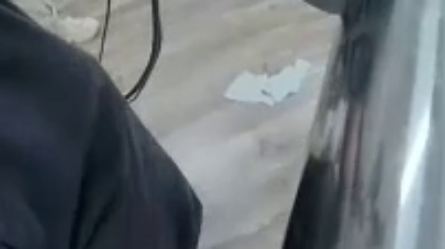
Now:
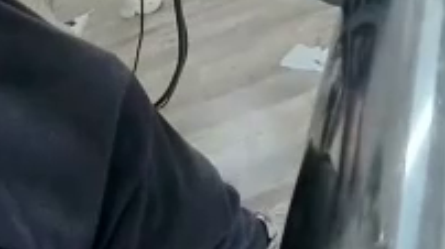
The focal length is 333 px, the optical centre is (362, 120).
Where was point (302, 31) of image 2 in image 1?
[248, 57]
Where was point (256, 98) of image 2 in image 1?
[200, 136]
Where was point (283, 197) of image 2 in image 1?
out of view
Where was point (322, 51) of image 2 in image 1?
[269, 79]
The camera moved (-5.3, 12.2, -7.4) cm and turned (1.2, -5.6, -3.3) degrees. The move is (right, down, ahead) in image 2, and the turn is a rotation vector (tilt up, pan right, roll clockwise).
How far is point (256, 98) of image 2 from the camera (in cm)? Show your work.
Match in image 1: (200, 136)
Lens distortion: too large to triangulate
Estimated depth ≈ 110.5 cm
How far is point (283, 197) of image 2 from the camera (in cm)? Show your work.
Match in image 1: out of view, so can't triangulate
Estimated depth ≈ 90.8 cm
